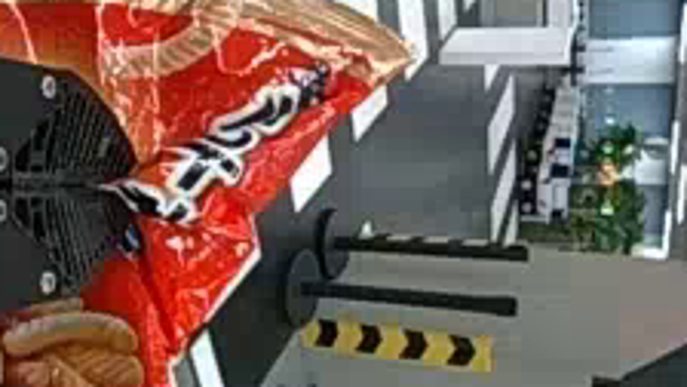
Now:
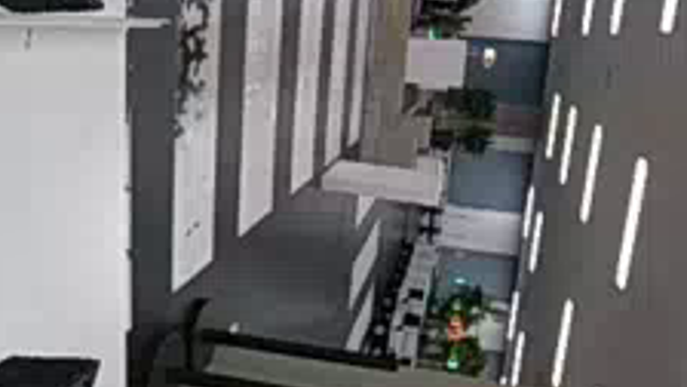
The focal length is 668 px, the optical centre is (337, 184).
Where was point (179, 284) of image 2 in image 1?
[302, 202]
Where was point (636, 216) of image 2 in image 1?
out of view
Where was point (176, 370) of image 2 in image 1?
[311, 283]
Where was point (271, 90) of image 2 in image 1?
out of view
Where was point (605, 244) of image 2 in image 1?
out of view
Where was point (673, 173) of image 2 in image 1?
out of view
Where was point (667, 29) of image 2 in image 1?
out of view
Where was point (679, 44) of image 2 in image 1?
out of view
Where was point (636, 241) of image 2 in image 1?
out of view
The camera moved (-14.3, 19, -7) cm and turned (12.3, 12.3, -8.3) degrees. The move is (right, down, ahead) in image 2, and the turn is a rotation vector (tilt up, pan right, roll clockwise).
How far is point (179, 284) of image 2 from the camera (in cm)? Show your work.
Same point in image 1: (302, 202)
Lens distortion: small
Without the rotation = (302, 202) rotated by (-12.3, -12.3, 8.3) degrees = (138, 335)
Disparity in y = 335 - 284 = 51 px
Pixels from centre = 335 - 184 = 151 px
Depth = (focal length × move down - pixels from centre × move ahead) / disparity = (668 × 19 - 151 × (-7)) / 51 = (12692 - (-1057)) / 51 = 13749 / 51 = 269.6 cm
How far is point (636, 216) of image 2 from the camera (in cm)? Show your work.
Same point in image 1: out of view, so can't triangulate
Estimated depth ≈ 606.4 cm
